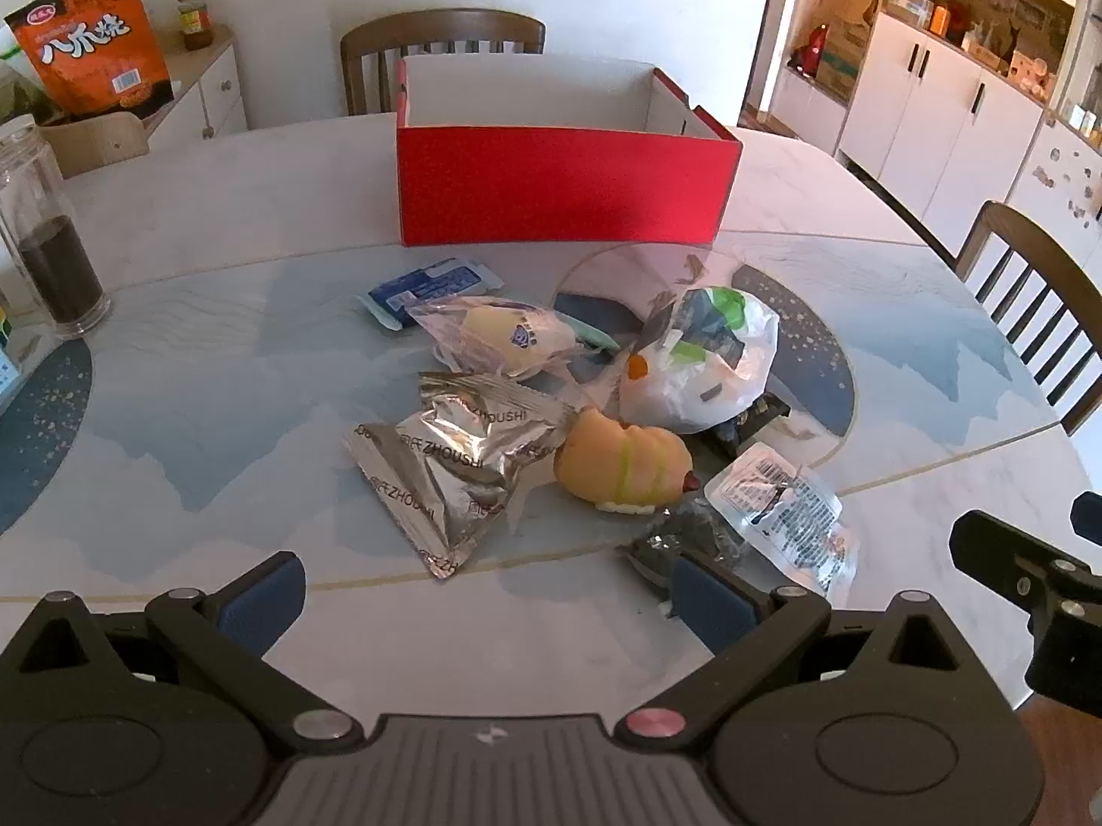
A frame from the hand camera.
Would placing the red box @ column 514, row 146 require less free space than placing the soft yellow-orange toy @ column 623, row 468?
A: no B: yes
A
Which would need a smaller patch of clear table to be put down, the red box @ column 514, row 146 or the soft yellow-orange toy?
A: the soft yellow-orange toy B: the red box
A
Moving the center of a region of interest from the soft yellow-orange toy over to the blue packet @ column 455, row 277, is the horizontal move to the right or left?
A: right B: left
B
After swapping the blue packet @ column 455, row 277 with the soft yellow-orange toy, is the blue packet @ column 455, row 277 on the left or right side of the soft yellow-orange toy, as seen by the camera?
A: left B: right
B
Treating the image as a 2D array with row 0 at the bottom, is the blue packet @ column 455, row 277 in a lower-numbered row than the soft yellow-orange toy?
A: no B: yes
A
